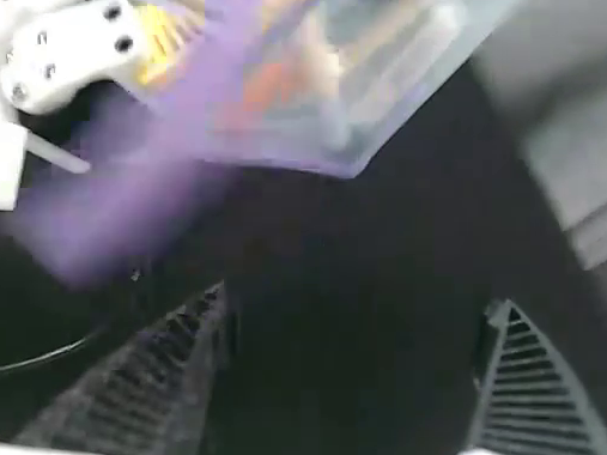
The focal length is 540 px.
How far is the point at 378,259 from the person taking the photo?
0.442 meters

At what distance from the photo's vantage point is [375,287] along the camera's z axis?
1.415 feet

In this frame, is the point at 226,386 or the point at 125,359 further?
the point at 226,386

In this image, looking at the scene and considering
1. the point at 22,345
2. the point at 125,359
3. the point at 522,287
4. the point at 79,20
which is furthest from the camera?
the point at 522,287

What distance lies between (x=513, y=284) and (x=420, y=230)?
97 millimetres

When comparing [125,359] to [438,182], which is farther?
[438,182]

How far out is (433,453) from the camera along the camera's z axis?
403 mm

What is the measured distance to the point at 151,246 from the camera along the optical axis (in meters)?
0.371

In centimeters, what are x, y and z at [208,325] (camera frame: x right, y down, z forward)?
(-2.1, 2.2, 11.9)

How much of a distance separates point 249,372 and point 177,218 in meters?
0.120

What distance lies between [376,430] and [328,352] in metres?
0.063

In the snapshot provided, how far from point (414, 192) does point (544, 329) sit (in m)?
0.162

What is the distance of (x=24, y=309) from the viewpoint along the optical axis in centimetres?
32.6

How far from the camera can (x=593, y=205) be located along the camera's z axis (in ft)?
1.958

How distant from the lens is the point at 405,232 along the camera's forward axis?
46.1 centimetres

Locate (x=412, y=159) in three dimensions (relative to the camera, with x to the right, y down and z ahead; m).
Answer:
(0.099, -0.061, 0.492)

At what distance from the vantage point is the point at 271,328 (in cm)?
38.5

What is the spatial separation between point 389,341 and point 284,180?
0.492ft

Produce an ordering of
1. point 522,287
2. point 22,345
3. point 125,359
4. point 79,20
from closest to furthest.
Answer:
1. point 125,359
2. point 79,20
3. point 22,345
4. point 522,287

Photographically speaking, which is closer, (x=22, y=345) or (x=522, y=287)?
(x=22, y=345)

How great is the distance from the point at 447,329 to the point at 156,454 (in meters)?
0.389

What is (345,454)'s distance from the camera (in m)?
0.376

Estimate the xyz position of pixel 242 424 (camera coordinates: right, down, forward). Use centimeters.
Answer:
(-4.0, 12.8, 35.5)
